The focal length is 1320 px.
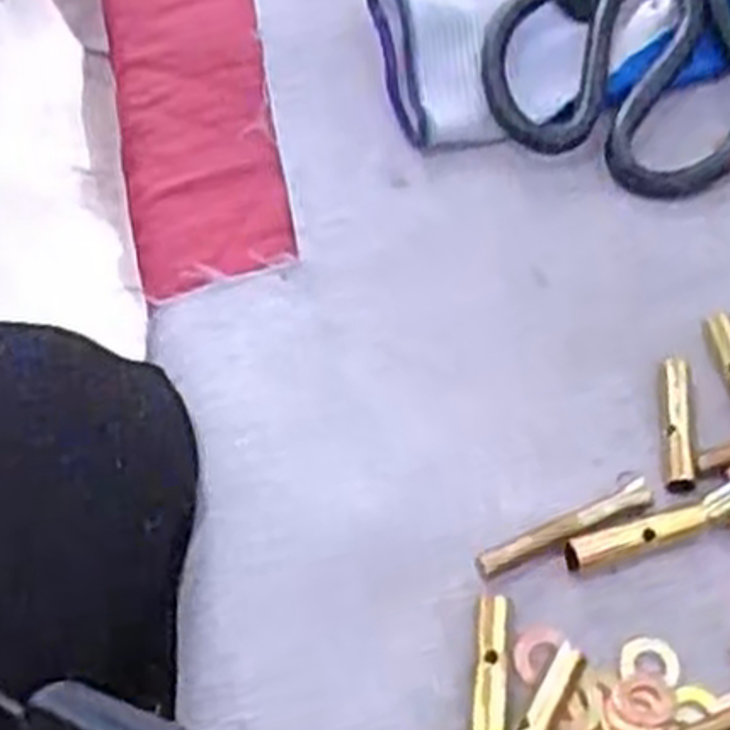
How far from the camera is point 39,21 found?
1.067 m

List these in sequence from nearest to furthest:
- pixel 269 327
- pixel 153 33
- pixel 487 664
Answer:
pixel 487 664 → pixel 269 327 → pixel 153 33

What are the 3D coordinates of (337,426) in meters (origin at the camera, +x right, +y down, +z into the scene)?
(-0.008, 0.018, 0.394)

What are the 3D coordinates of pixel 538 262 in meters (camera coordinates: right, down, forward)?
(0.056, -0.033, 0.427)

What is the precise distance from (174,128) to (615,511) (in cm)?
20.9

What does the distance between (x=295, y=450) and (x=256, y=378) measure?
2.7 centimetres

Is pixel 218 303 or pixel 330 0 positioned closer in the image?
pixel 218 303

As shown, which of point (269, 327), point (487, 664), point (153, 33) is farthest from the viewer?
point (153, 33)

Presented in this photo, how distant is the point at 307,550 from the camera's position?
1.211 ft

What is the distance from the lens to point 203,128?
0.463 m

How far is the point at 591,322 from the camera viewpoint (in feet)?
1.359

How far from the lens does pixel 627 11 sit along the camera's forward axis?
0.466 metres

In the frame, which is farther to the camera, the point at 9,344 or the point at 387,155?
the point at 387,155

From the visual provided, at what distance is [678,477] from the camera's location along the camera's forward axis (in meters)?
0.370

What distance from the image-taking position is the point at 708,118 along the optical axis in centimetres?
45.2

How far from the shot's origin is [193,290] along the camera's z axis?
0.420 m

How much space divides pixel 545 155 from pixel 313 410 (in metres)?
0.124

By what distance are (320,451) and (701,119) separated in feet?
0.596

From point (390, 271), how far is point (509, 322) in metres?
0.042

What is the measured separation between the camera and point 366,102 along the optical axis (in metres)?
0.461

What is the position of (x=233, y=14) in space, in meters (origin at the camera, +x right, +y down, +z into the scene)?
(-0.047, -0.127, 0.490)

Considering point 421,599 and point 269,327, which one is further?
point 269,327

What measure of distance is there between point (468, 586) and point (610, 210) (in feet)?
0.484
